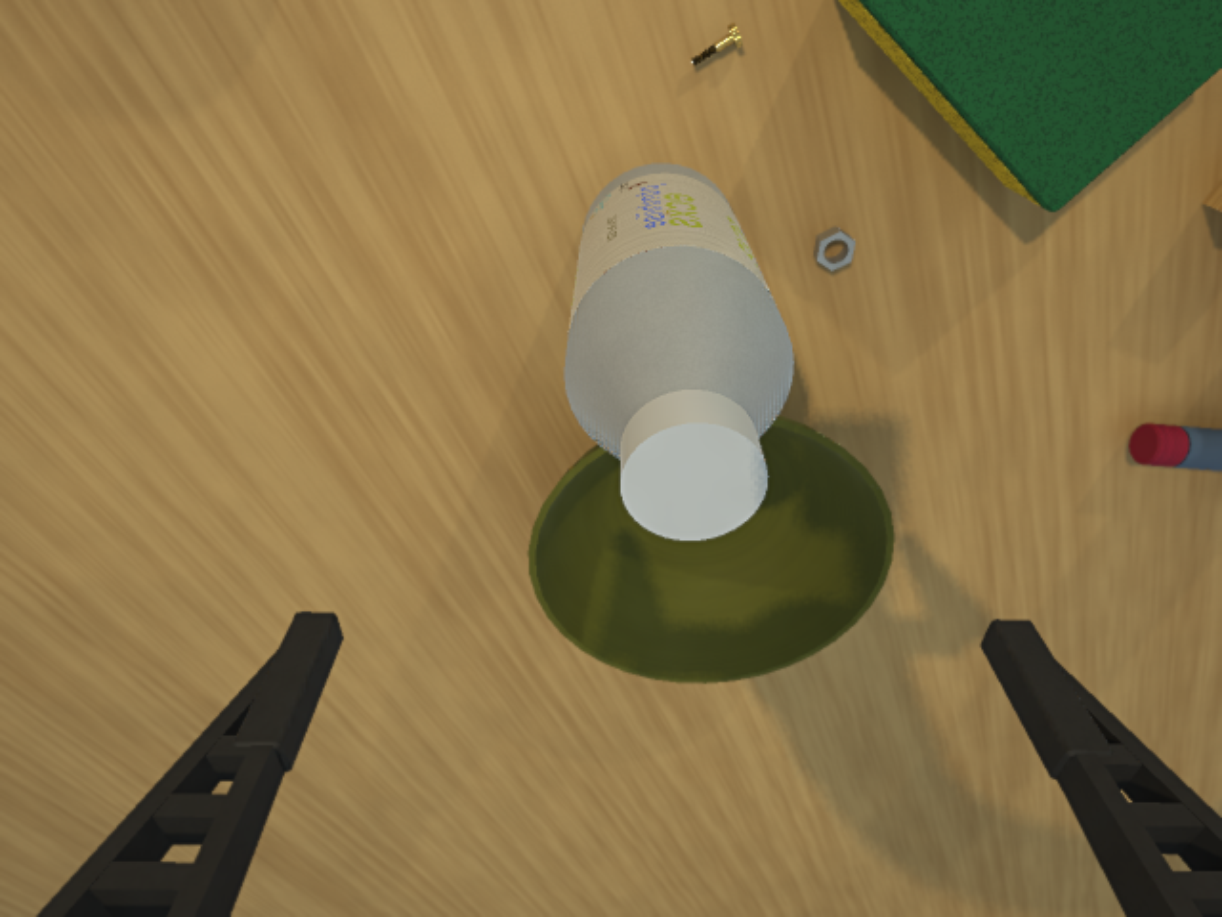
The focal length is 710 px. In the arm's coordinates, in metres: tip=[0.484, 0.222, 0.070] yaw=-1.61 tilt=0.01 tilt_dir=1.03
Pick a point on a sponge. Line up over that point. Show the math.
Sponge: pixel (1049, 77)
Going straight down, the gripper lands at: (655, 504)
Gap right in the image ≈ 0.115 m
Gap up in the image ≈ 0.067 m
Image right, in the arm's axes = (cos(yaw), sin(yaw)) = (cos(-1.61), sin(-1.61)) = (-0.039, -0.999)
Image up, in the arm's axes = (-sin(yaw), cos(yaw)) = (0.999, -0.039)
Move = gap right × image right + gap up × image up = 0.115 × (-0.039, -0.999) + 0.067 × (0.999, -0.039) = (0.062, -0.117) m
New position = tip + move = (0.484, 0.222) + (0.062, -0.117) = (0.546, 0.105) m
Length of the move = √(0.062² + (-0.117)²) = 0.132 m
Lined up already (within 0.02 m)? 0.132 ≥ 0.02, so no
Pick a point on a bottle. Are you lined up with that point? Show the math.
Bottle: pixel (676, 352)
Going straight down, the gripper lands at: (655, 504)
Gap right in the image ≈ 0.004 m
Gap up in the image ≈ 0.022 m
Image right, in the arm's axes = (cos(yaw), sin(yaw)) = (cos(-1.61), sin(-1.61)) = (-0.039, -0.999)
Image up, in the arm's axes = (-sin(yaw), cos(yaw)) = (0.999, -0.039)
Move = gap right × image right + gap up × image up = 0.004 × (-0.039, -0.999) + 0.022 × (0.999, -0.039) = (0.022, -0.005) m
New position = tip + move = (0.484, 0.222) + (0.022, -0.005) = (0.506, 0.217) m
Length of the move = √(0.022² + (-0.005)²) = 0.023 m
Lined up (within 0.02 m)? 0.023 ≥ 0.02, so no
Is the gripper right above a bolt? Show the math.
Bolt: pixel (720, 44)
Going straight down, the gripper lands at: (655, 504)
Gap right in the image ≈ 0.023 m
Gap up in the image ≈ 0.071 m
Image right, in the arm's axes = (cos(yaw), sin(yaw)) = (cos(-1.61), sin(-1.61)) = (-0.039, -0.999)
Image up, in the arm's axes = (-sin(yaw), cos(yaw)) = (0.999, -0.039)
Move = gap right × image right + gap up × image up = 0.023 × (-0.039, -0.999) + 0.071 × (0.999, -0.039) = (0.070, -0.026) m
New position = tip + move = (0.484, 0.222) + (0.070, -0.026) = (0.554, 0.196) m
Length of the move = √(0.070² + (-0.026)²) = 0.075 m
Lined up (within 0.02 m)? 0.075 ≥ 0.02, so no
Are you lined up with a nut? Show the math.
Nut: pixel (837, 258)
Going straight down, the gripper lands at: (655, 504)
Gap right in the image ≈ 0.074 m
Gap up in the image ≈ 0.002 m
Image right, in the arm's axes = (cos(yaw), sin(yaw)) = (cos(-1.61), sin(-1.61)) = (-0.039, -0.999)
Image up, in the arm's axes = (-sin(yaw), cos(yaw)) = (0.999, -0.039)
Move = gap right × image right + gap up × image up = 0.074 × (-0.039, -0.999) + 0.002 × (0.999, -0.039) = (-0.001, -0.074) m
New position = tip + move = (0.484, 0.222) + (-0.001, -0.074) = (0.483, 0.148) m
Length of the move = √((-0.001)² + (-0.074)²) = 0.074 m
Lined up (within 0.02 m)? 0.074 ≥ 0.02, so no
